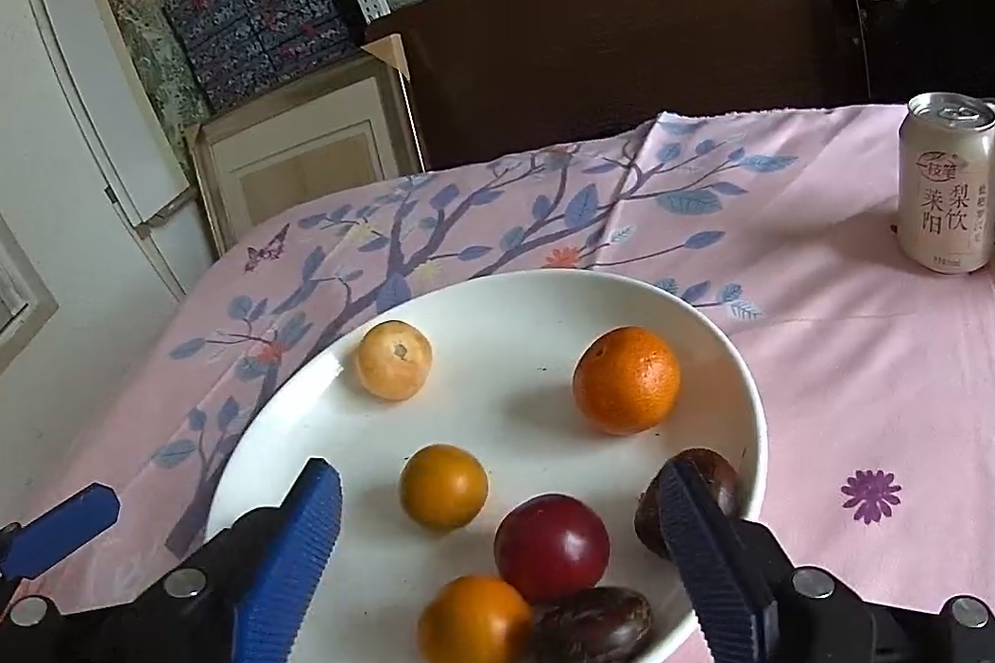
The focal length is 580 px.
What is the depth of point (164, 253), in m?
1.31
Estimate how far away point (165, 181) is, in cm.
130.3
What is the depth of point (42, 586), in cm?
27.7
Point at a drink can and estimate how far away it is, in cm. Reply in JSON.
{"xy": [948, 137], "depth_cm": 21.9}
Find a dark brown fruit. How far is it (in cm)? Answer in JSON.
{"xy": [585, 636], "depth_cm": 15.0}
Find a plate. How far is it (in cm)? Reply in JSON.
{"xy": [511, 337], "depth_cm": 32.6}
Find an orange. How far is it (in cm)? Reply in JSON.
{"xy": [627, 381], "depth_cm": 23.2}
